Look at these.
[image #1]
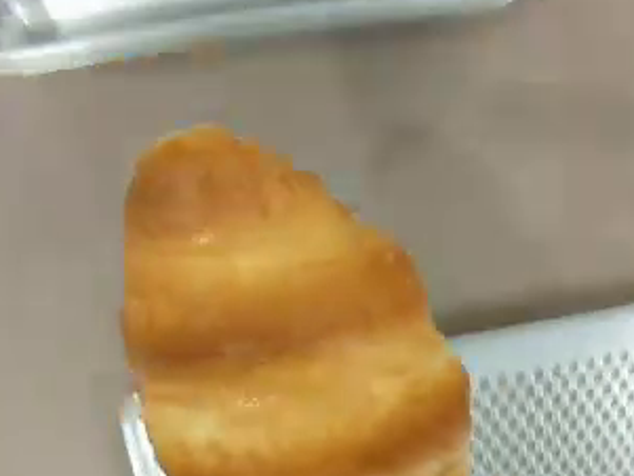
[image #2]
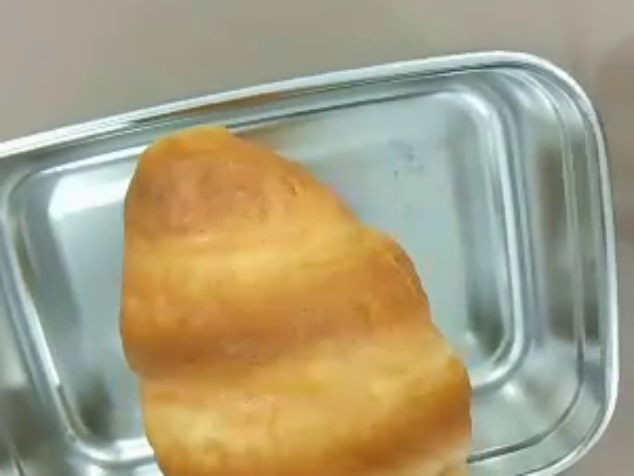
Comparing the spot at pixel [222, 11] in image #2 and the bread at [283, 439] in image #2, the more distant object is the spot at pixel [222, 11] in image #2.
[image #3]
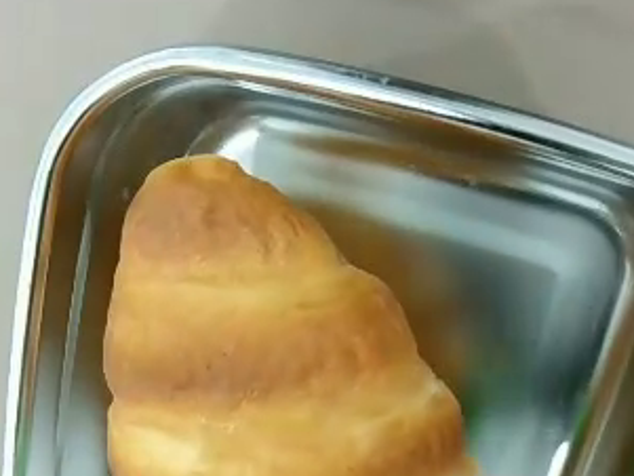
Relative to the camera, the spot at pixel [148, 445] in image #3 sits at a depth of 10.1 centimetres.
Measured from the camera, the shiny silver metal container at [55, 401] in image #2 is 24.1 centimetres away.
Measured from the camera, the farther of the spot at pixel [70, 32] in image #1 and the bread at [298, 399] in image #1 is the spot at pixel [70, 32] in image #1.
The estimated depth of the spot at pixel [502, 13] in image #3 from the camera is 15.4 centimetres.
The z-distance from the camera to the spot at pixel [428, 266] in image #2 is 25.2 centimetres.
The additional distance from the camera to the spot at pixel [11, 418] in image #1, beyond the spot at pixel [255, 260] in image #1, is 19.1 centimetres.
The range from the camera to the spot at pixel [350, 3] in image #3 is 15.9 centimetres.
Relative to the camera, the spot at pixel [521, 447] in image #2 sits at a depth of 22.4 centimetres.
